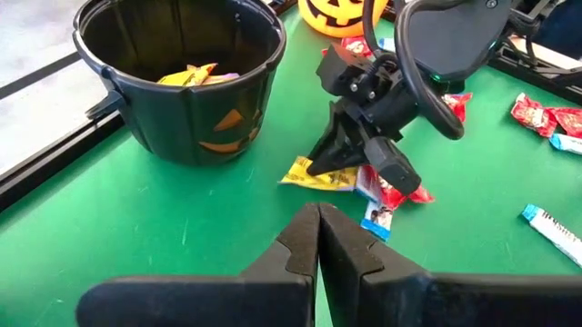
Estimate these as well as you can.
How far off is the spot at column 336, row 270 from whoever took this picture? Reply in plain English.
Somewhere near 7.8cm.

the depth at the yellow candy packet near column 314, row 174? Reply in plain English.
33.9cm, roughly.

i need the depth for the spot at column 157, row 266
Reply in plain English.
It's roughly 26.6cm from the lens.

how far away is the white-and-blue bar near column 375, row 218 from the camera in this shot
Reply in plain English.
32.2cm, roughly.

